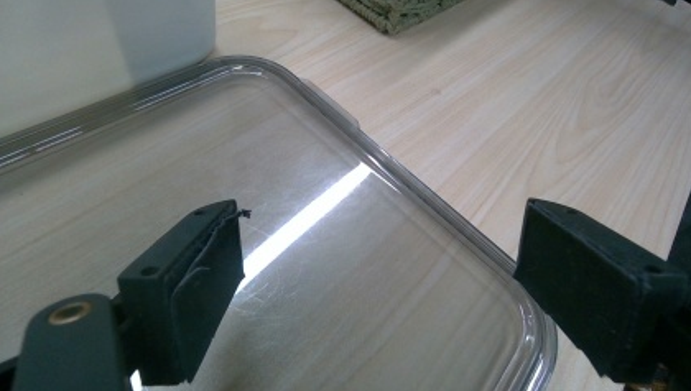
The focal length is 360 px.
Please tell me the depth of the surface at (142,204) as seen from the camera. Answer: around 13.8cm
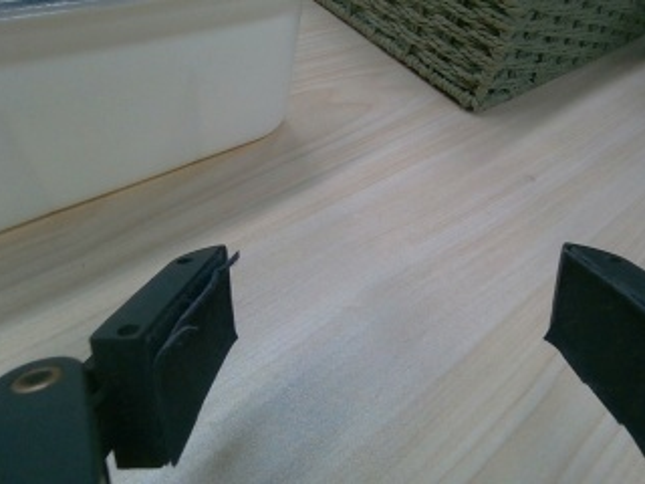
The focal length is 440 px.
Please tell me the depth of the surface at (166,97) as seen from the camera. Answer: around 15.8cm
